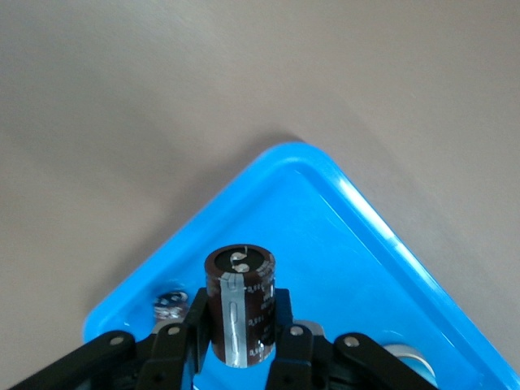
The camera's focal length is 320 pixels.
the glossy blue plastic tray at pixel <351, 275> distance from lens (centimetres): 27.9
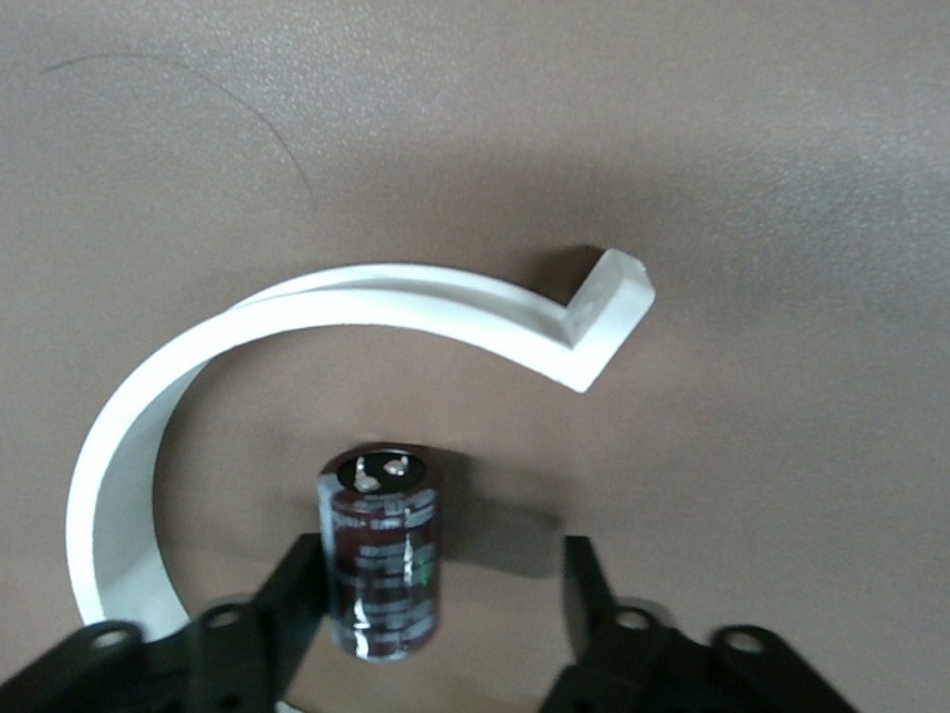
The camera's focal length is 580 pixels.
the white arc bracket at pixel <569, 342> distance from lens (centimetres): 11.7
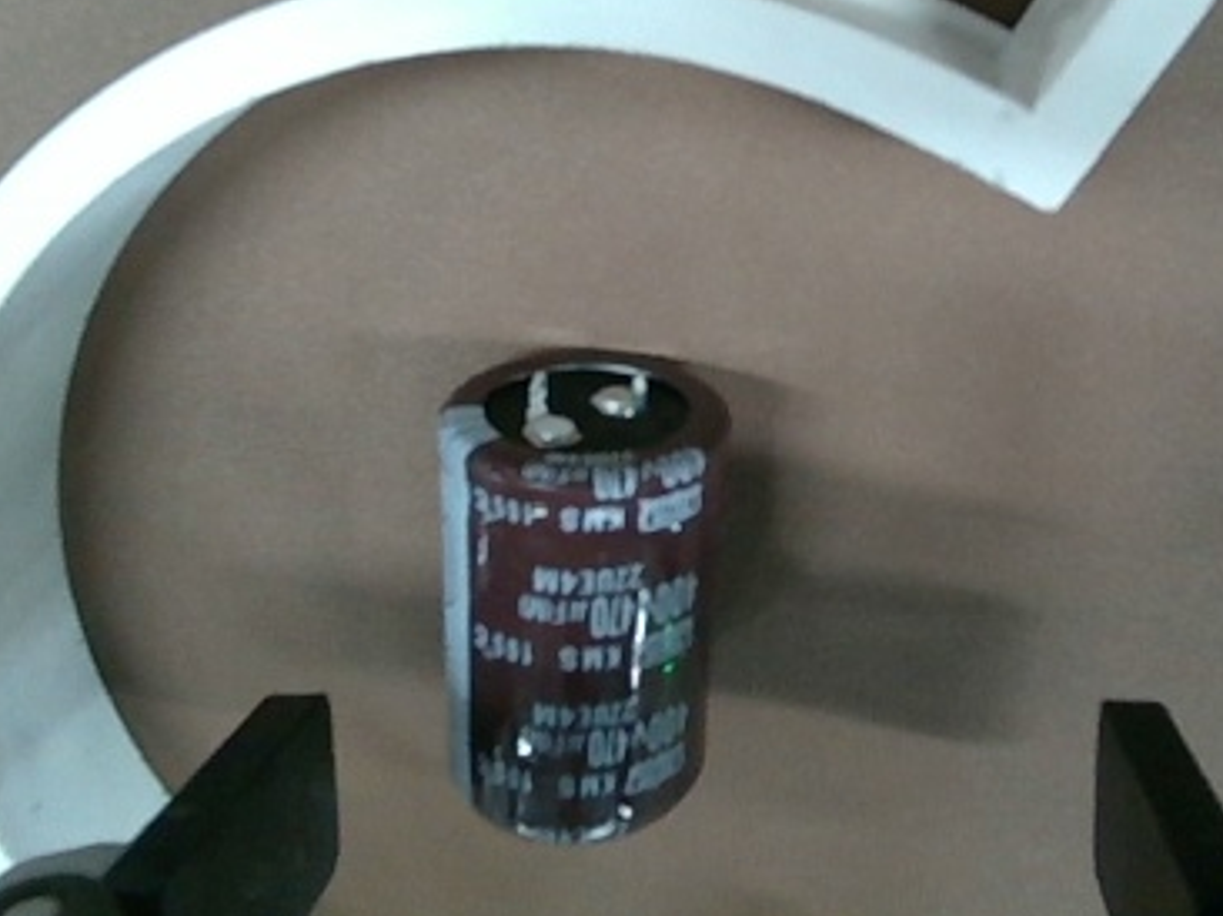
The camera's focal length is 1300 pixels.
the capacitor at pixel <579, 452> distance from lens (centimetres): 12.7
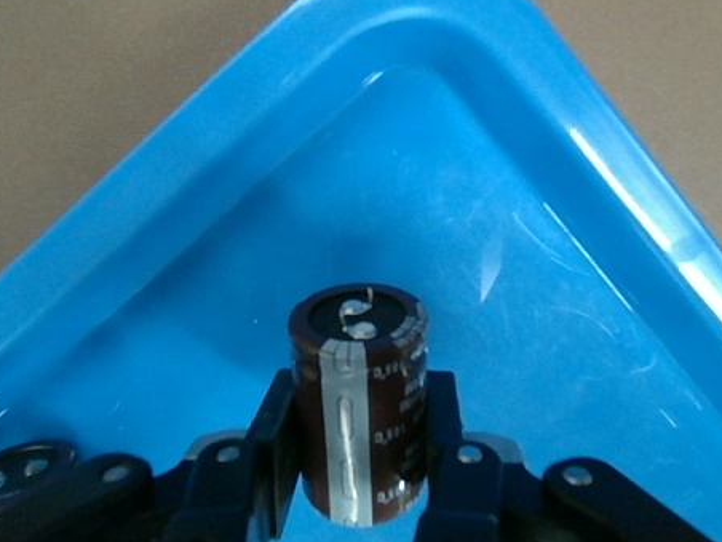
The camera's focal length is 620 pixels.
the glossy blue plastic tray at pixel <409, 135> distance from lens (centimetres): 16.4
